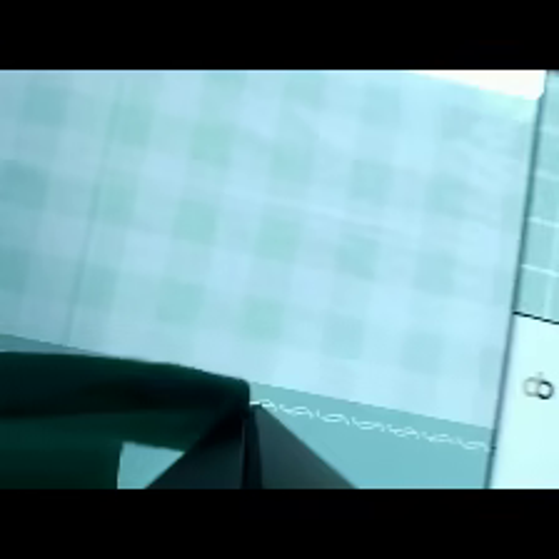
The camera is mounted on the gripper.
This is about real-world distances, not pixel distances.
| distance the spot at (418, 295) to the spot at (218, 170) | 0.23 m |
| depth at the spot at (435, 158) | 0.59 m |
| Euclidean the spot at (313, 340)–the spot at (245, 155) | 0.19 m |
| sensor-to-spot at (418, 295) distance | 0.57 m |
